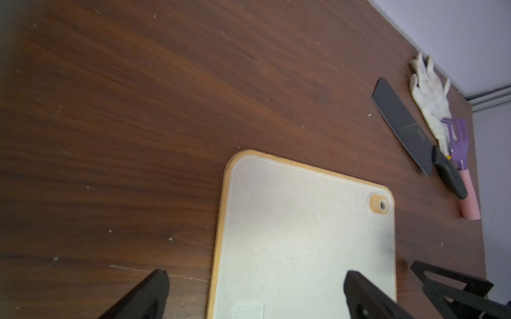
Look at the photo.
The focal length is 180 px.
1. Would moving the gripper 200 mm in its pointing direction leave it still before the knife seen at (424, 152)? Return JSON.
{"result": true}
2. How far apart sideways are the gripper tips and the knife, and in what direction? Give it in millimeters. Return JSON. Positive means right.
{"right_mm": 322}
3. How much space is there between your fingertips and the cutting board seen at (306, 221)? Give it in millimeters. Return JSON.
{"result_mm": 113}
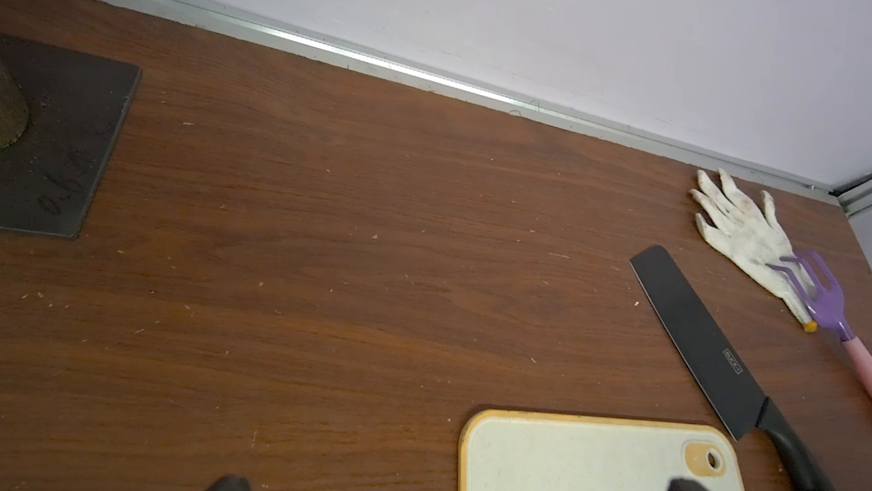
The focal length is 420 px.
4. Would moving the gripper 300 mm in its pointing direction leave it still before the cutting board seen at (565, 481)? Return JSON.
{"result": false}
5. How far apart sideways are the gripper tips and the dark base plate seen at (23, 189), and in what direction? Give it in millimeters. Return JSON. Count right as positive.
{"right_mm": -280}
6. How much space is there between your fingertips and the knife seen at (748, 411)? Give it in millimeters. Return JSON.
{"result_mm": 417}
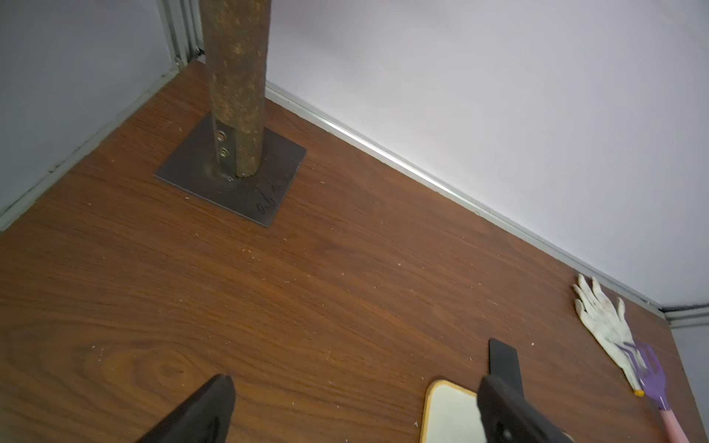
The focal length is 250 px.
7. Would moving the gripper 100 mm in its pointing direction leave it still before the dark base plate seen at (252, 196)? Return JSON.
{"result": true}
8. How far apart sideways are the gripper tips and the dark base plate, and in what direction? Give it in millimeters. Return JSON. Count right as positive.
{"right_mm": -137}
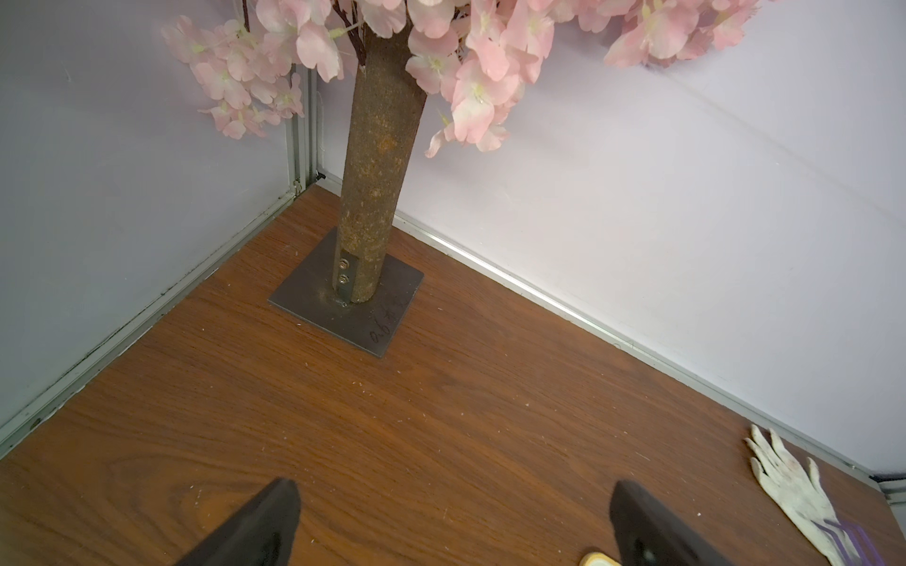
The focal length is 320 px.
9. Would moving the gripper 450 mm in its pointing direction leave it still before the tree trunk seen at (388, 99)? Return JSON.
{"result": false}
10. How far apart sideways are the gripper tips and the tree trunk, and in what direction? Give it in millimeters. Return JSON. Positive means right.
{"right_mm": -45}
